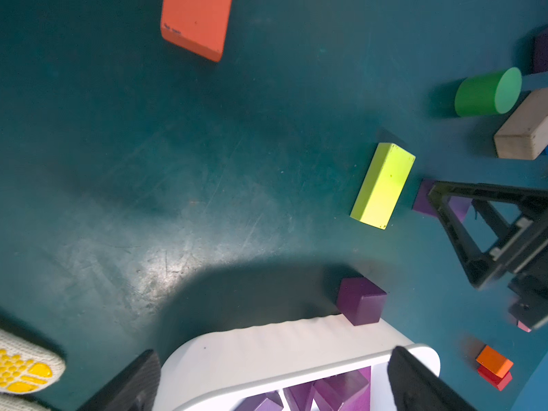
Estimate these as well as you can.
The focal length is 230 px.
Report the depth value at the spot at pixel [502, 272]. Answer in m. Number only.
0.129
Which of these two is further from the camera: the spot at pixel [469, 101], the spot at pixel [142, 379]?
spot at pixel [469, 101]
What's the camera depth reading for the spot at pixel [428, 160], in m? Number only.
0.213
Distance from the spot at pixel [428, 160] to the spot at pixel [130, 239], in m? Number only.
0.248
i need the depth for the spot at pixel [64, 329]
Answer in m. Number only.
0.142
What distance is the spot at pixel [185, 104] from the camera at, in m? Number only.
0.137
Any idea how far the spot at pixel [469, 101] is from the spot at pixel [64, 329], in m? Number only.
0.334
